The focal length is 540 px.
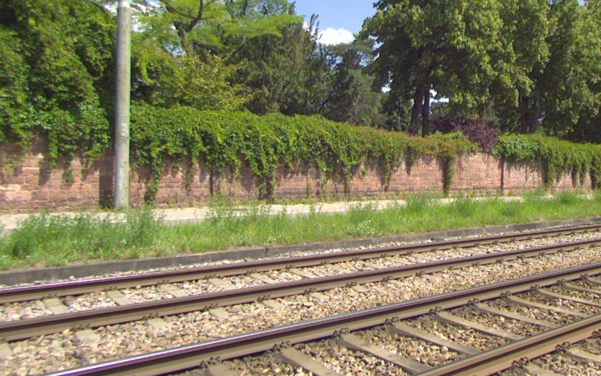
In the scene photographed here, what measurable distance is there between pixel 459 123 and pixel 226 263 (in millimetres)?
18868

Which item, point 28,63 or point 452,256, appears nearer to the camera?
point 452,256

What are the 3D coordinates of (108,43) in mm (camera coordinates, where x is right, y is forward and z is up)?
(-4773, 14185, 3492)

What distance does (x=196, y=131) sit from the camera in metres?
15.2

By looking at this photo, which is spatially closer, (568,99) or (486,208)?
(486,208)

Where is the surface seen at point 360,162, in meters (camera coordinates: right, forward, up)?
(2.15, 19.09, 0.87)

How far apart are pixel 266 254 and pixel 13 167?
23.6 ft

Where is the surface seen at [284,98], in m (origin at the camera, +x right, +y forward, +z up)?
(-0.78, 28.23, 4.45)

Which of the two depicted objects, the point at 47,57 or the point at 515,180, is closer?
the point at 47,57

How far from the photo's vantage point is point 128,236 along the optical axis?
8.79 meters

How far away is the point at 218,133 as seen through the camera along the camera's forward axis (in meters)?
15.4

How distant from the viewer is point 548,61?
1291 inches

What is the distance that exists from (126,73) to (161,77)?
3.98ft

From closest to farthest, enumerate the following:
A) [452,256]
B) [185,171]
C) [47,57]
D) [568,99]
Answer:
[452,256]
[47,57]
[185,171]
[568,99]

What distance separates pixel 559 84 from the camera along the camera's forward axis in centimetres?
3193

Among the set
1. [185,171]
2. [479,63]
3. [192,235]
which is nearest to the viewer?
[192,235]

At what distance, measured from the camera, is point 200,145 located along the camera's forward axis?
1529 cm

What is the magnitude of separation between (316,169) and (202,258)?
996 cm

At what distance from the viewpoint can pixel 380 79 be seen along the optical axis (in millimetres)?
26703

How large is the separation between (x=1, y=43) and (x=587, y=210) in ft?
51.9

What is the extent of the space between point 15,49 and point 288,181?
8010 millimetres

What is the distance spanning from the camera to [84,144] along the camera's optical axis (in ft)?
45.2

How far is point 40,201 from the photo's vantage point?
13.3 m
